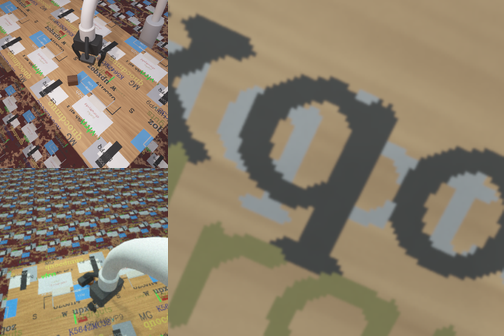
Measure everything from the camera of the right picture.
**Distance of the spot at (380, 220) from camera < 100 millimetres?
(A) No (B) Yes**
A

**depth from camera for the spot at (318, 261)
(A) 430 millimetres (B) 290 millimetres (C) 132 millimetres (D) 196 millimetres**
C

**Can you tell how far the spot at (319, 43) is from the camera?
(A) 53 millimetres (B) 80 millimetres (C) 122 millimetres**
C

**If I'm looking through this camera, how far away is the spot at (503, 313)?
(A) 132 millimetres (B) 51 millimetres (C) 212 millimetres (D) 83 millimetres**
A

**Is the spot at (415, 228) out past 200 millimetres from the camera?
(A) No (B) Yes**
A

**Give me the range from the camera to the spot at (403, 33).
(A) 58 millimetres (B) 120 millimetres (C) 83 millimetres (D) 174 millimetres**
B

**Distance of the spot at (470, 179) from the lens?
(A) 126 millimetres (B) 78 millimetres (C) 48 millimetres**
A

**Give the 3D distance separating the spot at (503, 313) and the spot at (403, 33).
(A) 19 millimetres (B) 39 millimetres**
B

